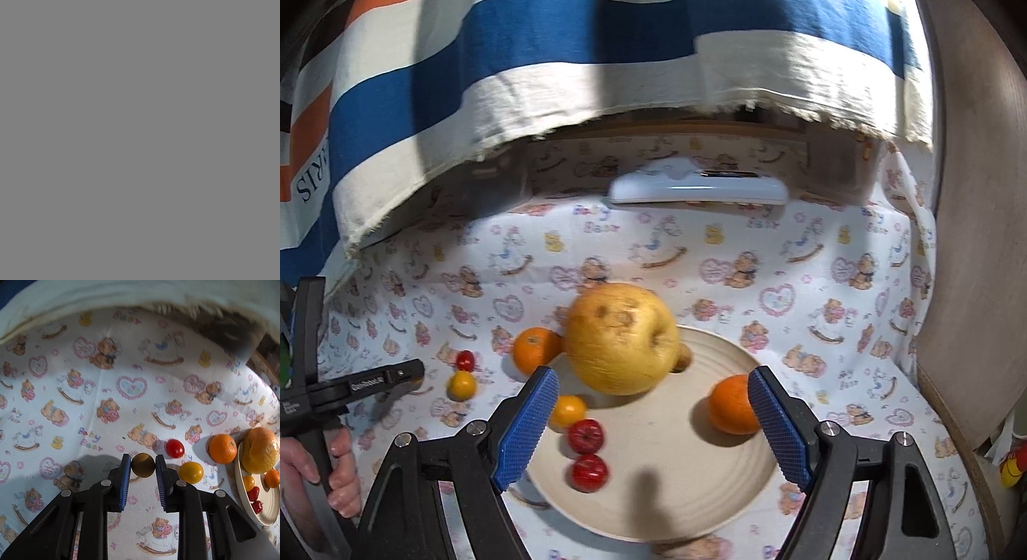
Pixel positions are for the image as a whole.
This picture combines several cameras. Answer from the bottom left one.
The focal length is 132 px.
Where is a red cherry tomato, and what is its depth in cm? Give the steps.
Location: (174, 449)
Edge pixels: (164, 448), (184, 448)
Apparent span = 184 - 164 = 20 px
Real span ~ 2.6 cm
Distance from the camera = focal length * real span / apparent span = 132 * 2.6 / 20 = 17.2 cm
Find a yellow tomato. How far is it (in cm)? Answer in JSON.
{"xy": [191, 472], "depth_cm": 13.6}
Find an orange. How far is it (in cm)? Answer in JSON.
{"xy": [223, 449], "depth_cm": 16.6}
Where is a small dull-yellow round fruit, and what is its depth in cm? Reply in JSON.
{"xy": [143, 467], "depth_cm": 11.6}
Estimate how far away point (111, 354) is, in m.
0.122
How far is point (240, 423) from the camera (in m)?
0.179
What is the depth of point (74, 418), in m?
0.159
